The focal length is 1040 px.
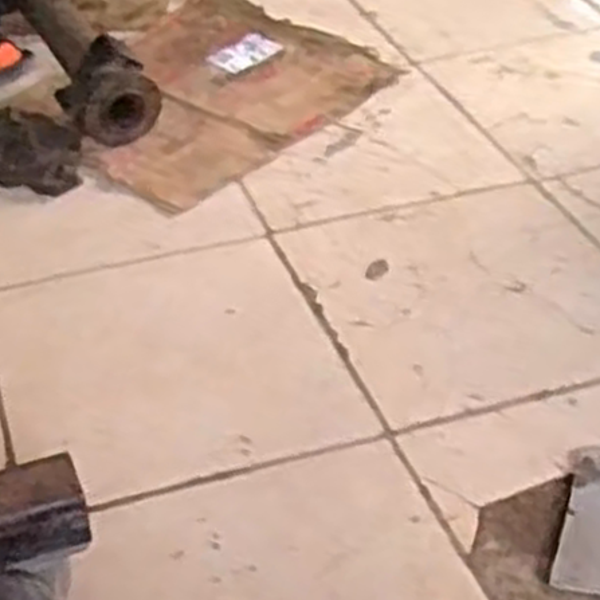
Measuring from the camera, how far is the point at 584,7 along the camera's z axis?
1.953m

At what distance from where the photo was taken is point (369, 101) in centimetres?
169.9

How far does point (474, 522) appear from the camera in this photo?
1.042 m

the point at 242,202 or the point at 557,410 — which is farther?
the point at 242,202

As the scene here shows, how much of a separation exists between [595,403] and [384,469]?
10.10 inches

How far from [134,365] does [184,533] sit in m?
0.233

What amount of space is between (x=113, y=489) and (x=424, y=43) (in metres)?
1.094

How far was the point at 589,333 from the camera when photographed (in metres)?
1.275

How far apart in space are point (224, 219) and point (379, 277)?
0.230m

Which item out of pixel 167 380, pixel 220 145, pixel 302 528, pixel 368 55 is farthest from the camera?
pixel 368 55

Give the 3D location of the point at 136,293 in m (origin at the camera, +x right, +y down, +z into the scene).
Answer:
(-0.201, -0.008, 1.265)

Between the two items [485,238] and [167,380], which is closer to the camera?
[167,380]

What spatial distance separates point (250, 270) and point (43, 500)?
1.809ft

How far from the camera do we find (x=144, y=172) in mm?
1498

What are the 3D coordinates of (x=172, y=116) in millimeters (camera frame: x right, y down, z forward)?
(-201, -288, 1636)

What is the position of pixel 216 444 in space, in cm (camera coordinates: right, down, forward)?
(-8.9, 15.5, 110.7)

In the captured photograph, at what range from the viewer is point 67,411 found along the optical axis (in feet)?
3.662

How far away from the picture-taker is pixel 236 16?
1940mm

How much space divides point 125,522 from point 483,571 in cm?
34.5

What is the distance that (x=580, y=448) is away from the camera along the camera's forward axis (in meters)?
1.123

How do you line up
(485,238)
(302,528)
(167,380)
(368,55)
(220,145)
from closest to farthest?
(302,528)
(167,380)
(485,238)
(220,145)
(368,55)

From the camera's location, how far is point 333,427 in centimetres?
113.2
